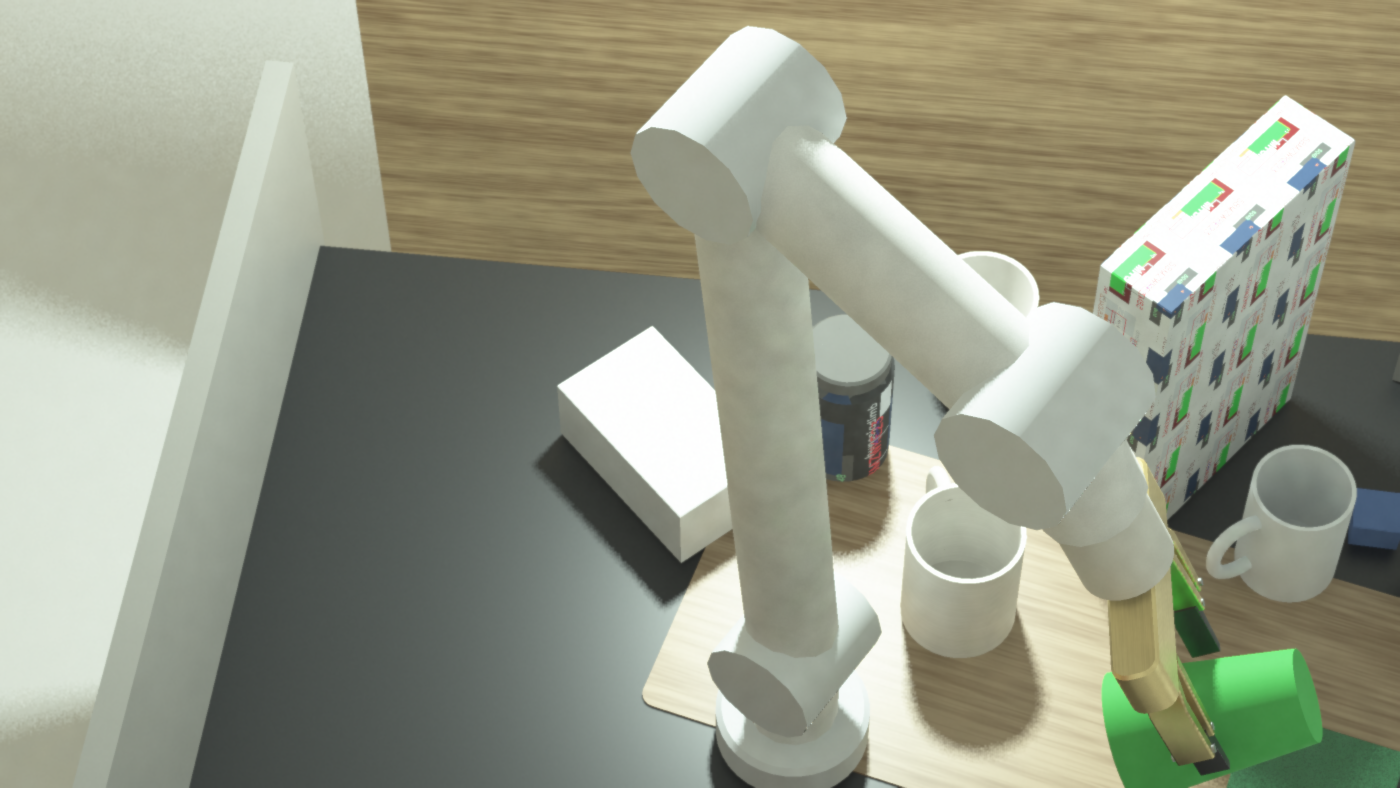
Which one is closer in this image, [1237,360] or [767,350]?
[767,350]

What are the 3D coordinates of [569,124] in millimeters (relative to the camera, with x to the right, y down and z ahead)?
(-109, -225, 2602)

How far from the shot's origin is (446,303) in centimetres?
232.5

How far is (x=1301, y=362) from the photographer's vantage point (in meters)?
2.286

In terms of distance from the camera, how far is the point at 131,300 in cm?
309.4

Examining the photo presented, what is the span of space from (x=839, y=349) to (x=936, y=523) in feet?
0.449

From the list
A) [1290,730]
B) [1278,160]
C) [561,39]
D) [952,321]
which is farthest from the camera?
[561,39]

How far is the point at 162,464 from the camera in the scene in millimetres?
2006

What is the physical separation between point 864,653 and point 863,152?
68.1cm

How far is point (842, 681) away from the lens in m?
2.004

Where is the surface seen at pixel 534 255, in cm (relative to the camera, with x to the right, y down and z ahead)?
(-14.7, -12.3, 275.4)

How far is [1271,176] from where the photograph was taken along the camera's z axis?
201.1cm

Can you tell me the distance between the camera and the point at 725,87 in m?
1.612

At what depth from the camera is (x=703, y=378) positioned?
2282 millimetres

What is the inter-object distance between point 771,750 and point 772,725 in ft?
0.158

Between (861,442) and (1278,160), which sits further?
(861,442)

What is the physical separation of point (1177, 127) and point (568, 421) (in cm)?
60.8
